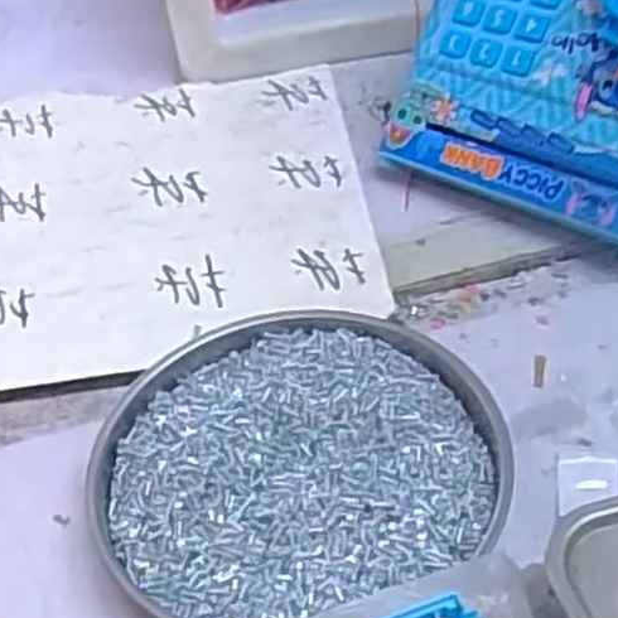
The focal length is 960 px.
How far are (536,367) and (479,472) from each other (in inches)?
2.80

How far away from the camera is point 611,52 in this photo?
39.4cm

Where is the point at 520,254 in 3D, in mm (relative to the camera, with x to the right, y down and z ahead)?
(88, -22, 410)

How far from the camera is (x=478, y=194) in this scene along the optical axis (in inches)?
16.70

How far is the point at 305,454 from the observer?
0.327m

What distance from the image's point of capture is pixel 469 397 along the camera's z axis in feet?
1.110

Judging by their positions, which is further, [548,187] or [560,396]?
[548,187]

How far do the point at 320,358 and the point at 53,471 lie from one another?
108mm

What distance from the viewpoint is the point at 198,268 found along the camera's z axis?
419mm

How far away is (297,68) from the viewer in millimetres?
531

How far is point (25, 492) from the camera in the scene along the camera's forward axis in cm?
34.5

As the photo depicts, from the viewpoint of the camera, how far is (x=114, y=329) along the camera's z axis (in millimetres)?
391

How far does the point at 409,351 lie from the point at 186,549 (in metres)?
0.110

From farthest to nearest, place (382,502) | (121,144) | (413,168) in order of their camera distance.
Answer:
(121,144), (413,168), (382,502)

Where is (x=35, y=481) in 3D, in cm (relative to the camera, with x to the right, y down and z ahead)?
(-10.1, 6.4, 34.9)

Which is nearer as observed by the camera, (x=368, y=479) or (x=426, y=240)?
(x=368, y=479)

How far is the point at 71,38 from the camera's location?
0.598 metres

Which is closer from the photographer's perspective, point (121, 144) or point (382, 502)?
point (382, 502)

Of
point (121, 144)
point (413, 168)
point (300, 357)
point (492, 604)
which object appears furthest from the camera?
point (121, 144)

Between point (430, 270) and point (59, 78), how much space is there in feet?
0.877

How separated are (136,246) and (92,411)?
0.296 feet

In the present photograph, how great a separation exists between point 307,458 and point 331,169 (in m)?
0.178

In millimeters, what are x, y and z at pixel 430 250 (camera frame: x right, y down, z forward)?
(52, -24, 417)
